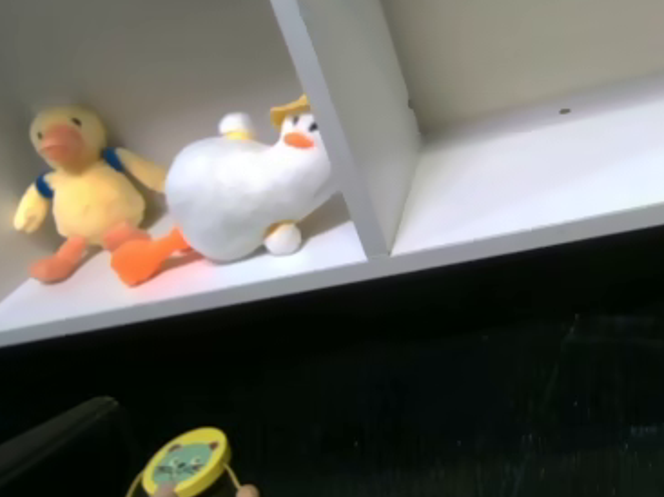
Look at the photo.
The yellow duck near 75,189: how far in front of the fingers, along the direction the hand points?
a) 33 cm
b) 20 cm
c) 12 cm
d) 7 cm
a

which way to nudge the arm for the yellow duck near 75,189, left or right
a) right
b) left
b

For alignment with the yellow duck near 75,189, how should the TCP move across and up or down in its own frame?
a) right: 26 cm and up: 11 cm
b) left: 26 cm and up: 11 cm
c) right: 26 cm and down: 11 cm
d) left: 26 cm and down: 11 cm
d

